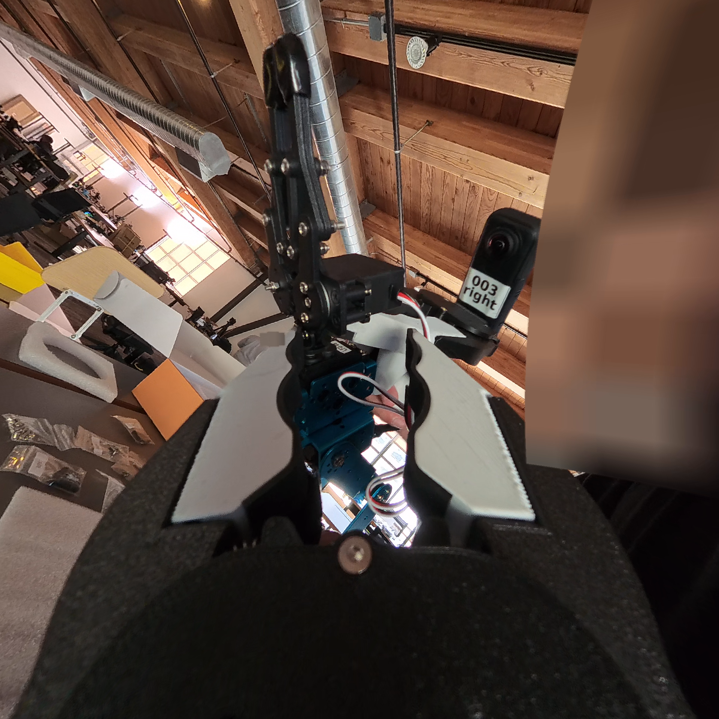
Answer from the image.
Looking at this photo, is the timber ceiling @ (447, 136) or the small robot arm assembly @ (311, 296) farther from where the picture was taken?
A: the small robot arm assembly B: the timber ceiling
B
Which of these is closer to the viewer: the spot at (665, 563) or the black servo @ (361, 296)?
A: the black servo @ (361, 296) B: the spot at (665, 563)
A
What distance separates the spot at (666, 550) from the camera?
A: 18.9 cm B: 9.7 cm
A
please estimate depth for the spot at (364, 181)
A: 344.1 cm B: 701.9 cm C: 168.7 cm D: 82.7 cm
A
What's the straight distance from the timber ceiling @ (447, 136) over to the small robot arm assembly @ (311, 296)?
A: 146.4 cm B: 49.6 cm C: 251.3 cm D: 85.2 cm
C
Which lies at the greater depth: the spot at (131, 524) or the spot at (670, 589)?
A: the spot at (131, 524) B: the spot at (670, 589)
B
